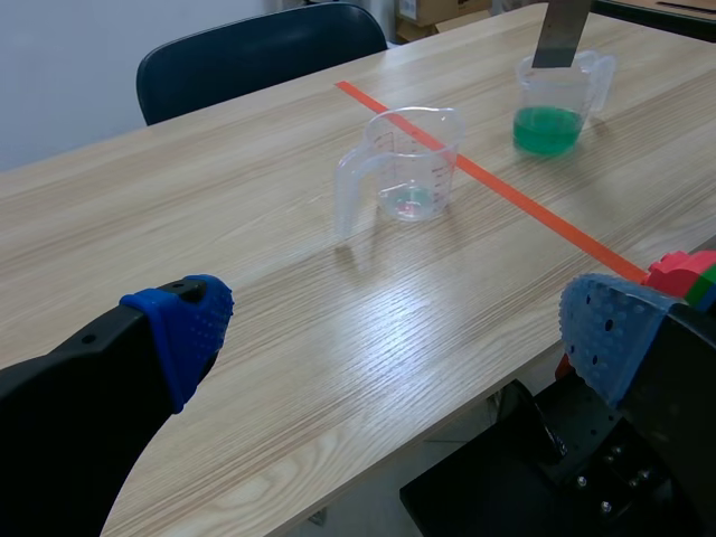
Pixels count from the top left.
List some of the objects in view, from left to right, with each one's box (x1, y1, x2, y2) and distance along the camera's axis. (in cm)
black chair: [136, 2, 387, 125]; 68.6 cm
clear plastic measuring cup: [335, 107, 464, 237]; 45.2 cm
orange tape strip: [336, 82, 647, 283]; 40.4 cm
cardboard box: [396, 11, 490, 43]; 248.8 cm
clear plastic measuring cup: [514, 50, 616, 156]; 46.7 cm

